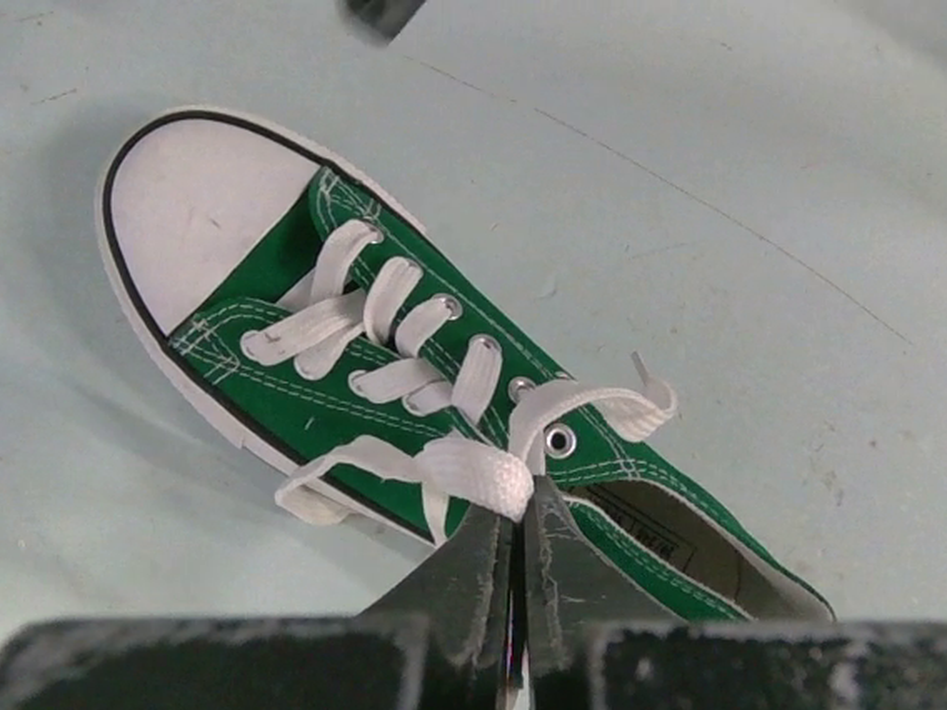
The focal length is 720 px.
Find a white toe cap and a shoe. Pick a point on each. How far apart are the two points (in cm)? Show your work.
White toe cap: pixel (210, 179), depth ≈ 21.3 cm
Shoe: pixel (327, 340), depth ≈ 20.5 cm
Gap in the image plane ≈ 6.2 cm
Depth gap = 21.3 - 20.5 = 0.8 cm
Total distance = √(gap in the image plane² + depth gap²) = √(6.2² + 0.8²) = 6.3 cm
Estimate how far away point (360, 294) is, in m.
0.211
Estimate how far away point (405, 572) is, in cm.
25.6
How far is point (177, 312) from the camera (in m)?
0.215
